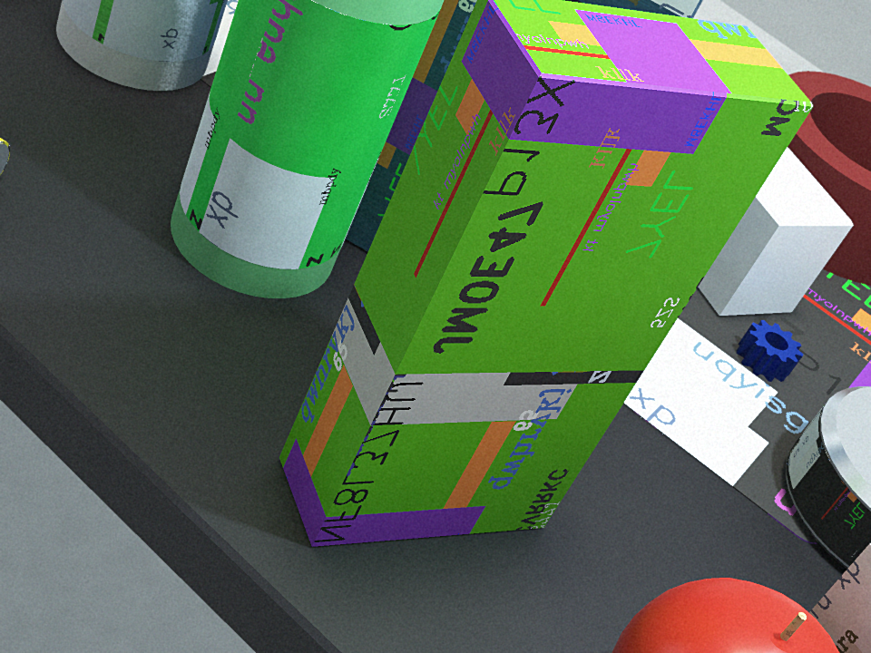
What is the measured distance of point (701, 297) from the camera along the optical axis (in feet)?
2.063

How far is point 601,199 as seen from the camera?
0.373 meters

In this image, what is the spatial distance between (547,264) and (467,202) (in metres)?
0.035

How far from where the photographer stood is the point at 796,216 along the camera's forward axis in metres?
0.596

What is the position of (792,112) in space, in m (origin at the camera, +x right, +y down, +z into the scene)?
(0.095, -0.057, 0.375)

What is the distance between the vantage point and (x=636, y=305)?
0.413m

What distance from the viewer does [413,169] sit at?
0.387 m

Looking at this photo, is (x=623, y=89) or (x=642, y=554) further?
(x=642, y=554)

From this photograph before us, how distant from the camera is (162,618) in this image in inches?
55.75

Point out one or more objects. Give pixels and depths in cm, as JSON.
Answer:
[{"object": "box", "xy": [532, 264], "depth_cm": 38.2}]

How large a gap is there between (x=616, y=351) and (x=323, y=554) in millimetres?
112

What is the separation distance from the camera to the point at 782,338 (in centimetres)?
60.6

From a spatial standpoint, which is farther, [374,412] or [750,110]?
[374,412]

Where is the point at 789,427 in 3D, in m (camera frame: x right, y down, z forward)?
(0.146, 0.042, 0.581)

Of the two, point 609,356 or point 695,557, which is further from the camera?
point 695,557

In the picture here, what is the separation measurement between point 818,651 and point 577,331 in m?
0.113

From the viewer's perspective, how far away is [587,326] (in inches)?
16.21

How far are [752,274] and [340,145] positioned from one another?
0.213 metres
